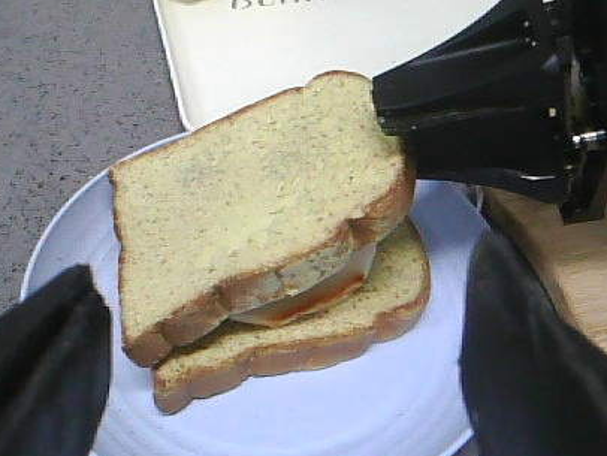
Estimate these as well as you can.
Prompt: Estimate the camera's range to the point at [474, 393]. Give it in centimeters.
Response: 11.0

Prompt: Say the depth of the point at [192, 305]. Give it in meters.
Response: 0.303

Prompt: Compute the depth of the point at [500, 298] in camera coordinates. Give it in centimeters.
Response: 10.4

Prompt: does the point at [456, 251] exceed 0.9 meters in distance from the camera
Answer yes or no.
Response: No

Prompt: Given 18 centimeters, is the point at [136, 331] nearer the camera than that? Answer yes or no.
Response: No

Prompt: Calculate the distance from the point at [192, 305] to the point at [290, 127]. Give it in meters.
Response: 0.096

